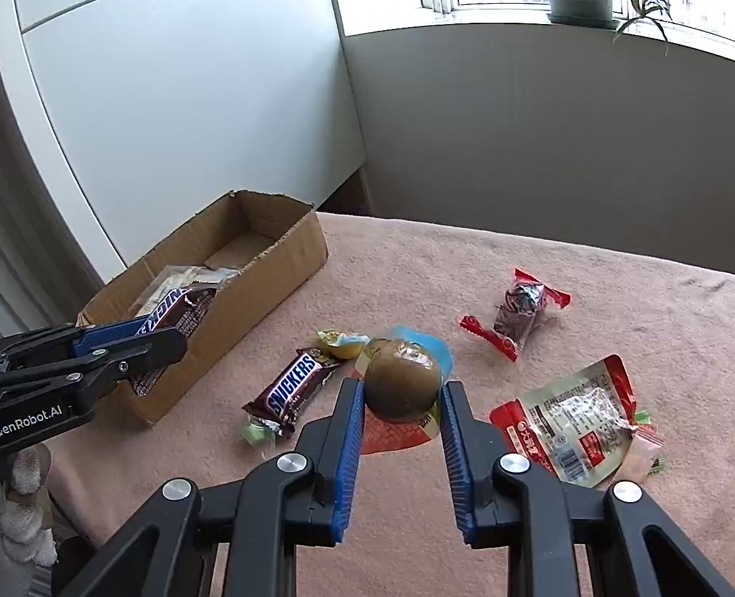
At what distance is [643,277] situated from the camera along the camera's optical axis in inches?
11.21

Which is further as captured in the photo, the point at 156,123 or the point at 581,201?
the point at 581,201

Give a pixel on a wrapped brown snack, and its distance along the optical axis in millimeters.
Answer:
(402, 377), 115 millimeters

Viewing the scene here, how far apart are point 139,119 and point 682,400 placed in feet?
2.082

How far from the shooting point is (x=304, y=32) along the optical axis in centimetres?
59.5

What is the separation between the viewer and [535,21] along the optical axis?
20.25 inches

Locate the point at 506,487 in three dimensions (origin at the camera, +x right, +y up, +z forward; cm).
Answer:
(3.0, -4.2, 7.2)

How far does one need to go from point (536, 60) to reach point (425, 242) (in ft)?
1.604

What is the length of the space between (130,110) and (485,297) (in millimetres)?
471

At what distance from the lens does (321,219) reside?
465 mm

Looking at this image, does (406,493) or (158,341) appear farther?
(406,493)

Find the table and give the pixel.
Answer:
[724, 377]

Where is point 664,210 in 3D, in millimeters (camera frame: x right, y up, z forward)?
(624, 187, 605)

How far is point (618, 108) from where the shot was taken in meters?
0.532

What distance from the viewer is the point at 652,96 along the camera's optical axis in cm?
47.8

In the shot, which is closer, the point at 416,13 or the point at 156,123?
the point at 156,123

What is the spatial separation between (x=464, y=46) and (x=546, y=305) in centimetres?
58.4

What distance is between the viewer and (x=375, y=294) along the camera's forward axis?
1.138ft

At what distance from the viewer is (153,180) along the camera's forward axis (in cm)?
43.1
